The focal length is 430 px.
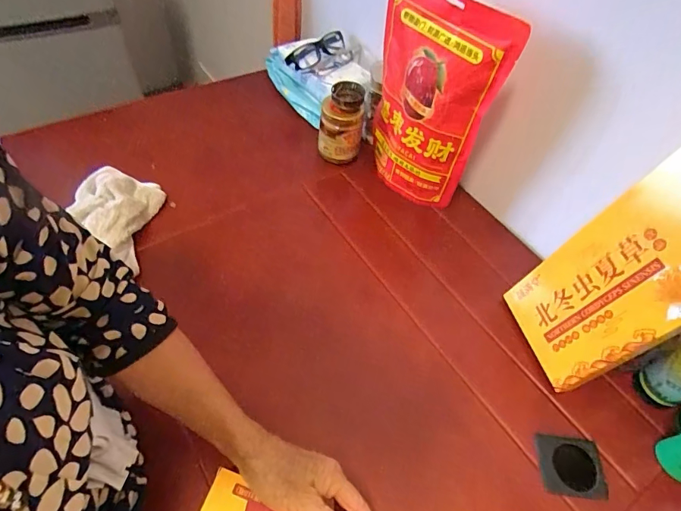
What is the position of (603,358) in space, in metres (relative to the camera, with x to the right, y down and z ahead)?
(0.273, 0.107, 0.450)

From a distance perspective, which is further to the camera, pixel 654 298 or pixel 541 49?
pixel 541 49

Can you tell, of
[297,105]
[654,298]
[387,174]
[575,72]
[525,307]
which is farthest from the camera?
[297,105]

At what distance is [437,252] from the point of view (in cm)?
62.2

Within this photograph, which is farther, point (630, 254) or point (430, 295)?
point (430, 295)

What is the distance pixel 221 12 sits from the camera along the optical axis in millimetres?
1362

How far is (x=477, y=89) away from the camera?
20.26 inches

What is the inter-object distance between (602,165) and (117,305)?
0.58 m

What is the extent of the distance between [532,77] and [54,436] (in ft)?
1.90

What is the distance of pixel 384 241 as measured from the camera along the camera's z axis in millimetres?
626

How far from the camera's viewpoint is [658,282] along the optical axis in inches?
16.21

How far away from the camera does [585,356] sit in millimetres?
470

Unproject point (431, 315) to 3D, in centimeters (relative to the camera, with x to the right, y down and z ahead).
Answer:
(11.6, 7.7, 55.4)

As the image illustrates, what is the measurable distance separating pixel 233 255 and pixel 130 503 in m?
0.31

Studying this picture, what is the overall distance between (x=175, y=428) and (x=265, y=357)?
0.395ft

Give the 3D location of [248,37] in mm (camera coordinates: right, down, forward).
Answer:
(-287, -680, 1351)

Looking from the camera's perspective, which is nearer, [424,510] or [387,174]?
[424,510]

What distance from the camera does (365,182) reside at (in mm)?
688

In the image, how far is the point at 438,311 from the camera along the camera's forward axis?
22.09 inches

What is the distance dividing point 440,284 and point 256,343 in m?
0.26

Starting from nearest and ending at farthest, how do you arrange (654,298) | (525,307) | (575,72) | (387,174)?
(654,298) → (575,72) → (525,307) → (387,174)

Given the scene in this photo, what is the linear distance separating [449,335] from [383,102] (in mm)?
346

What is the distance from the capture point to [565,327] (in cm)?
49.0
